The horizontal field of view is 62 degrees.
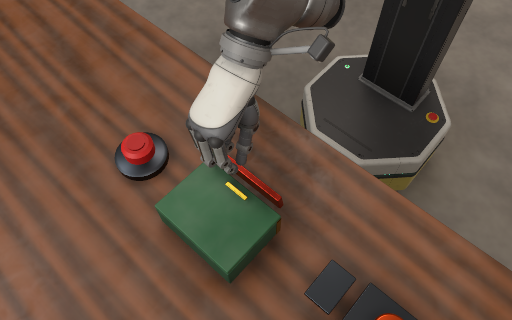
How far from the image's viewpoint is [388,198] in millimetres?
729

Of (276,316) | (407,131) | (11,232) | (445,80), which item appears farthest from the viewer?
(445,80)

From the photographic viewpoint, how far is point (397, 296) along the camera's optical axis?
64.5 cm

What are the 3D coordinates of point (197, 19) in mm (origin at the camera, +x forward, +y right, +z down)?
(2253, -312, -750)

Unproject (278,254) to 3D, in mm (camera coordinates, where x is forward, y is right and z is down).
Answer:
(681, 36, 153)

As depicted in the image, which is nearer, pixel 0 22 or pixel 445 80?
pixel 0 22

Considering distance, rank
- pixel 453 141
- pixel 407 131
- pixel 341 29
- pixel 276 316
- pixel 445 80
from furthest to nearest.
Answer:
1. pixel 341 29
2. pixel 445 80
3. pixel 453 141
4. pixel 407 131
5. pixel 276 316

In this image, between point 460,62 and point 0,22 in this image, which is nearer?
point 0,22

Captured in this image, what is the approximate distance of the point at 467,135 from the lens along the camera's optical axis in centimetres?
184.5

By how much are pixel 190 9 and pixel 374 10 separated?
993 millimetres

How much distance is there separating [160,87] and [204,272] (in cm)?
39.9

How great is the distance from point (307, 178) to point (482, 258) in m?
0.307

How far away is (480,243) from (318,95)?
2.724 ft

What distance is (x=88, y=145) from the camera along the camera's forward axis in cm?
79.6

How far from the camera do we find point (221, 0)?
232.9 cm

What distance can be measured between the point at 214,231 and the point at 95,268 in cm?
20.8

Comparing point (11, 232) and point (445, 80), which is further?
point (445, 80)

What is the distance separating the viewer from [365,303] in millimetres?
617

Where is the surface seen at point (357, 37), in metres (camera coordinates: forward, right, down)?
(2.165, 0.521, -0.628)

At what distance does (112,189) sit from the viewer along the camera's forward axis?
74.7 cm

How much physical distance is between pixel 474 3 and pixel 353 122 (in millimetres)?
1290

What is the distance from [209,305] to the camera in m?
0.642

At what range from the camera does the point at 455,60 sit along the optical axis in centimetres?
207.2
